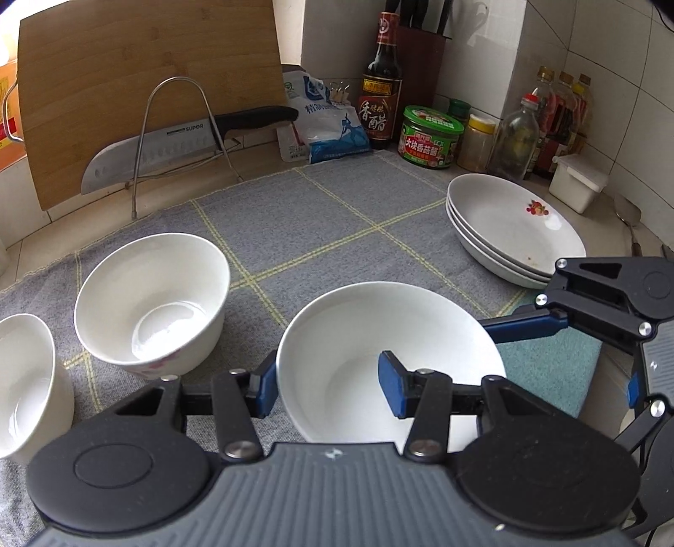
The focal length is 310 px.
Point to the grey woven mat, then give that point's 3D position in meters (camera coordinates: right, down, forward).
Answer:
[320,218], at (-0.013, -0.068, 0.329)

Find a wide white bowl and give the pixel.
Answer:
[358, 337]

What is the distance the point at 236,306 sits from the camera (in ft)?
0.769

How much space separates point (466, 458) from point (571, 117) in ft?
2.439

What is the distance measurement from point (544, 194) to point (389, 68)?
365mm

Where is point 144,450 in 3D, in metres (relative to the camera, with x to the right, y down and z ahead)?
(-0.041, 0.037, 0.052)

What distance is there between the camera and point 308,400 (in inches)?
5.60

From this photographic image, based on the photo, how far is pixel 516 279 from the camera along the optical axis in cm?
25.8

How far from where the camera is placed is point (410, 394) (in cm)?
10.3

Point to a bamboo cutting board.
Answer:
[148, 88]

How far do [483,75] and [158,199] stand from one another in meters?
0.559

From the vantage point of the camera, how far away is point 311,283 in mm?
261

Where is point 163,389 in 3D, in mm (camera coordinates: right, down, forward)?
(-55, 35, 88)

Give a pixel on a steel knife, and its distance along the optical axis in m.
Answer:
[160,147], 0.295 m

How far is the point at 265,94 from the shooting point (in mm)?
366

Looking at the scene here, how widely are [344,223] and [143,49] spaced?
0.322 meters

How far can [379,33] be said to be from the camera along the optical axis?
0.374m

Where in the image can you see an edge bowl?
(25, 379)

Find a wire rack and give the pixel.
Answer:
(177, 121)

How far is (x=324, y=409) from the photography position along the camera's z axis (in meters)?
0.146

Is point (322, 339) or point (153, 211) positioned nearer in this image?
point (322, 339)

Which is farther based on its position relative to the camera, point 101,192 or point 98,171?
point 101,192

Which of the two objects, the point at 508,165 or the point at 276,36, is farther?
the point at 508,165
